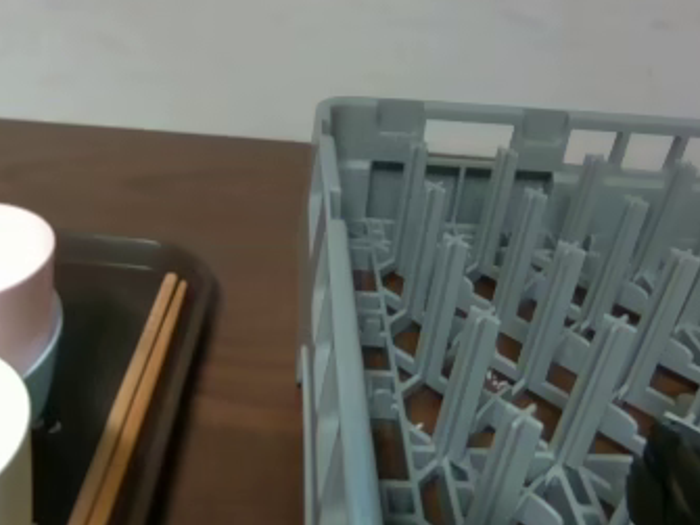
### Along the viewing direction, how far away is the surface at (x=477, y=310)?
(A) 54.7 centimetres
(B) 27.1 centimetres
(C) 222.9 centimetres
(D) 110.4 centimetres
B

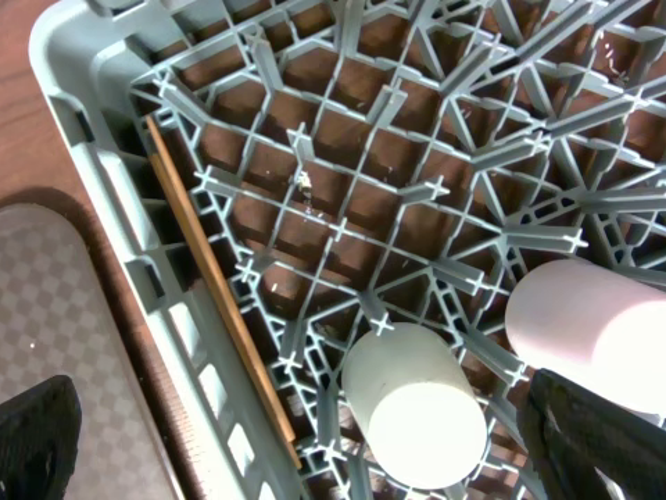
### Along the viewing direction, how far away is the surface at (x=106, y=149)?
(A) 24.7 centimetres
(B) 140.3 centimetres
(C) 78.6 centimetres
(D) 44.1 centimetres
A

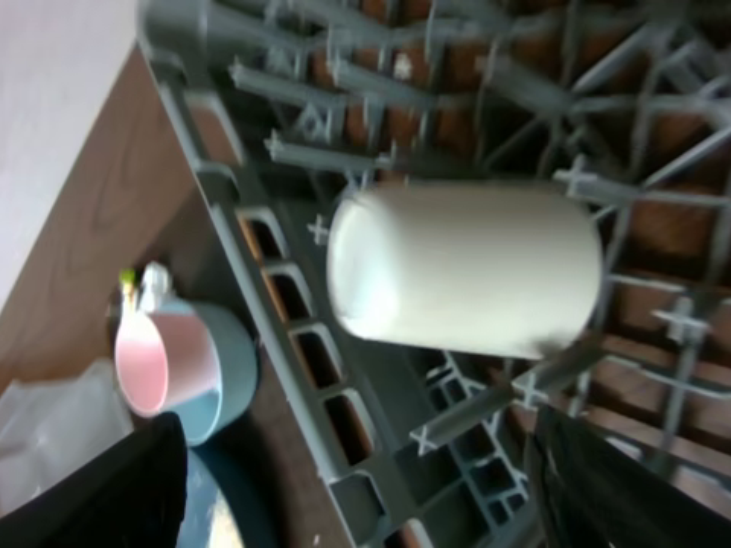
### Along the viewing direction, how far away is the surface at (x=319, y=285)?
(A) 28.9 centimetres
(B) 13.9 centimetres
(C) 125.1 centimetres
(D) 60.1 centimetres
A

